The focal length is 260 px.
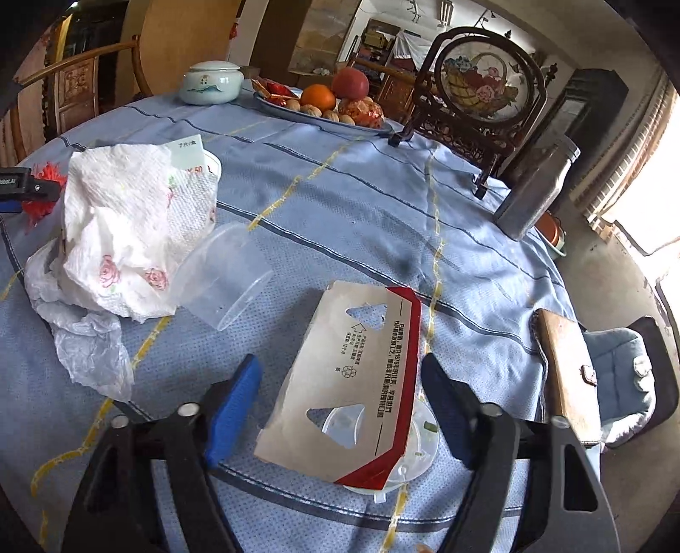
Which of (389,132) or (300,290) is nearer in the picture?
(300,290)

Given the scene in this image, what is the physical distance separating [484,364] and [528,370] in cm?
6.0

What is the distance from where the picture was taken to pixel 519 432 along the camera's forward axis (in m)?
0.056

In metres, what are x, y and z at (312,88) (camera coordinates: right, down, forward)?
(-0.056, -0.387, 0.392)

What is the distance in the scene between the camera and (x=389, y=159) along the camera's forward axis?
0.390m

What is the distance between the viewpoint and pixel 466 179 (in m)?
0.489

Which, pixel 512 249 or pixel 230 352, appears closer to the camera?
pixel 230 352

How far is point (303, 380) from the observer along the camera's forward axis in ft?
0.363

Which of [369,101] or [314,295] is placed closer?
[314,295]

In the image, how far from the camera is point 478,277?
0.244m

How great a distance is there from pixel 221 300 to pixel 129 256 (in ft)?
0.164

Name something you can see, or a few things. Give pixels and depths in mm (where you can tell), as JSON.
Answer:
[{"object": "metal flask", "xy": [538, 187], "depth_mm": 311}, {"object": "clear plastic cup", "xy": [225, 277]}, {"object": "crumpled rose-printed paper towel", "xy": [123, 226], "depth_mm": 88}, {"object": "tan wallet", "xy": [568, 370]}, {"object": "thin plastic bag", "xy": [92, 345]}, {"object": "flattened grey-and-red cardboard carton", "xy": [357, 383], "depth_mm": 111}]

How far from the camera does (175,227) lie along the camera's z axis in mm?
114

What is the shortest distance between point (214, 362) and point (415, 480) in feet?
0.401

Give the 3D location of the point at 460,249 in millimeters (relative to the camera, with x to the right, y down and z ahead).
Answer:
(132, -44, 268)

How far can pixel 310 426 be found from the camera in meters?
0.093

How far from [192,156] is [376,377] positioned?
0.155 metres

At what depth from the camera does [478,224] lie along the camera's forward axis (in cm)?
34.1
